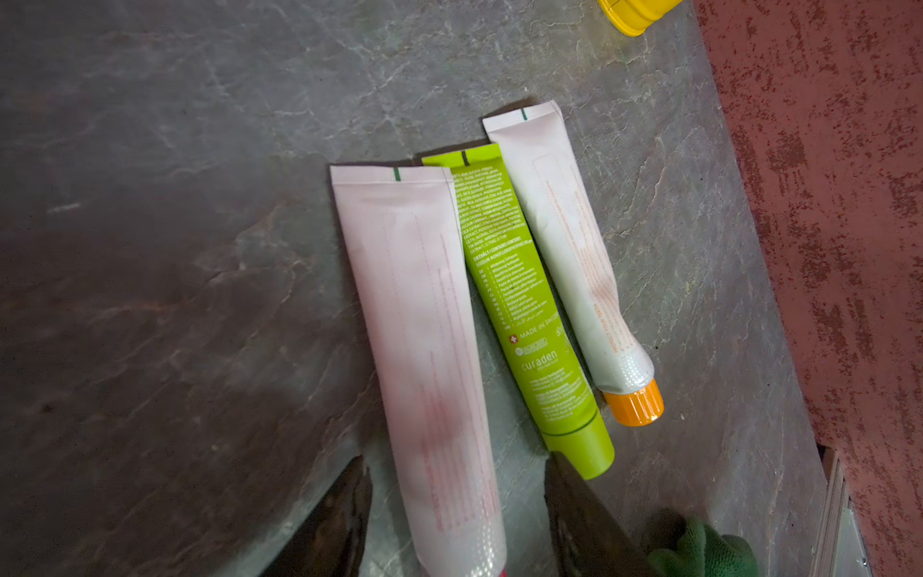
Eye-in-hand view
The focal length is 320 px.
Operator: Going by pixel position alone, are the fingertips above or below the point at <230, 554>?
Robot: above
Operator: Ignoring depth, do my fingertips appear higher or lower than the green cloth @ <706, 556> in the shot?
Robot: higher
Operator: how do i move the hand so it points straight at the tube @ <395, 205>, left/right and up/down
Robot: 2.5 cm left / 5.7 cm up
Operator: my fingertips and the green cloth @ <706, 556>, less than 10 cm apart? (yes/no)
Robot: no
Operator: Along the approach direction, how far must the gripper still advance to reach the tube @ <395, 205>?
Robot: ~6.4 cm
